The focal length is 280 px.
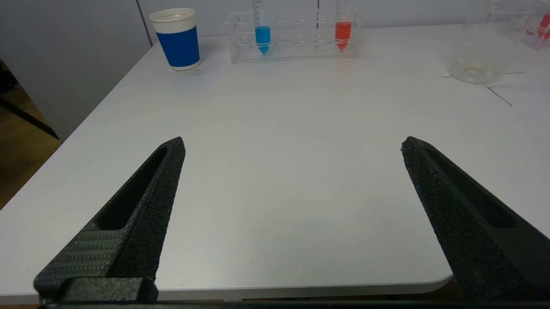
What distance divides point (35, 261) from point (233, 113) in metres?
0.264

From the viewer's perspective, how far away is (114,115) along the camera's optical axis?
41.4 centimetres

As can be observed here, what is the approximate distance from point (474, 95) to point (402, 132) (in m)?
0.158

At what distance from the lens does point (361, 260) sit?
221 millimetres

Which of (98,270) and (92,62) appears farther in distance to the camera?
(92,62)

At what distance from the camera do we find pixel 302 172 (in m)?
0.300

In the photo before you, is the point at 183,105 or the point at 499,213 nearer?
the point at 499,213

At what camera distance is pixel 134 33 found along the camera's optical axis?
68.1cm

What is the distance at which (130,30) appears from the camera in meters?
0.676

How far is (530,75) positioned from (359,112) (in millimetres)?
306

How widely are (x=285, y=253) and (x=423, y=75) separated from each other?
1.289 ft

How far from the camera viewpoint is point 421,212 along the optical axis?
0.252 meters

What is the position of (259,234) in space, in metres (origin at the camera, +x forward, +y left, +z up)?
(0.244, 0.011, -0.073)

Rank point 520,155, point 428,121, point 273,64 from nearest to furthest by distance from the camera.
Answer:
point 520,155 < point 428,121 < point 273,64

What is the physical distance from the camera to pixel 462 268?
0.080 metres

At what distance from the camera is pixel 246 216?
260 millimetres

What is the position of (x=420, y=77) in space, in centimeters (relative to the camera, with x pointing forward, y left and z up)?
(45.5, -24.4, 12.5)

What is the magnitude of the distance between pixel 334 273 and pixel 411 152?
5.45 inches

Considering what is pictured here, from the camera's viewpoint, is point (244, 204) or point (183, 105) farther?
point (183, 105)

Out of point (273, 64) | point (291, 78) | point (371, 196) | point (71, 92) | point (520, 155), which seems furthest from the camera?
point (71, 92)

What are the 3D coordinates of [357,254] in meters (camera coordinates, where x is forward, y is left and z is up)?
(0.225, -0.070, -0.083)

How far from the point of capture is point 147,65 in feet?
1.836
